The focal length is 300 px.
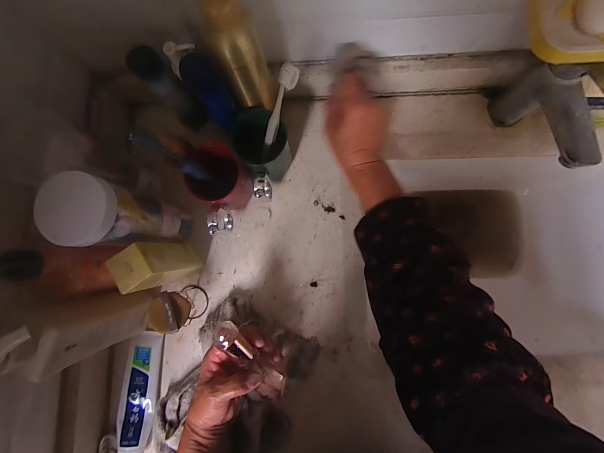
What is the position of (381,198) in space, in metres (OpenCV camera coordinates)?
(0.098, -0.035, 0.372)

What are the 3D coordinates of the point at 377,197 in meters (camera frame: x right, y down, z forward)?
(0.094, -0.036, 0.373)

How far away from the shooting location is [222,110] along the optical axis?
1.178 feet

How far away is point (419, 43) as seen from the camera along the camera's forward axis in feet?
1.257

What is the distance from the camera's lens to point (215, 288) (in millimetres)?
458

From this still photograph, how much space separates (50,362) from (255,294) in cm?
23.8

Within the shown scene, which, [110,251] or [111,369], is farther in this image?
[111,369]

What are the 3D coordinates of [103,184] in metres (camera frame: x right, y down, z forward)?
(-0.185, -0.040, 0.275)

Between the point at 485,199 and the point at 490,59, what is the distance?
0.272m

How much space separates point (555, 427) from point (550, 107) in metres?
0.325

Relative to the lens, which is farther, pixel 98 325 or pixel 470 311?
pixel 98 325

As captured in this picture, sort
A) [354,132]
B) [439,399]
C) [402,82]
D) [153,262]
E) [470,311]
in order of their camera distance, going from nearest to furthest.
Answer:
[439,399]
[470,311]
[153,262]
[354,132]
[402,82]

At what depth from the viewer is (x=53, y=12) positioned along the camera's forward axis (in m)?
0.351

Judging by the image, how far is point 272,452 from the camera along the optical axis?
17.04 inches

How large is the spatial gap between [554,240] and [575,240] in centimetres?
2.7

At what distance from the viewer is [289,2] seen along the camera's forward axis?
316 millimetres

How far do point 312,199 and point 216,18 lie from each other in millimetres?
267

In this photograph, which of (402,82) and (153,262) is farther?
(402,82)

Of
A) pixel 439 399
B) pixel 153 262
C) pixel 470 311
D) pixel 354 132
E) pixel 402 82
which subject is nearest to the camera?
pixel 439 399

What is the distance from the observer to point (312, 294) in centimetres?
45.1

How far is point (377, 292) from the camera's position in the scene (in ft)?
1.169

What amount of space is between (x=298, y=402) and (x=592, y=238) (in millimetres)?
549

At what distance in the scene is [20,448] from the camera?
0.337 metres
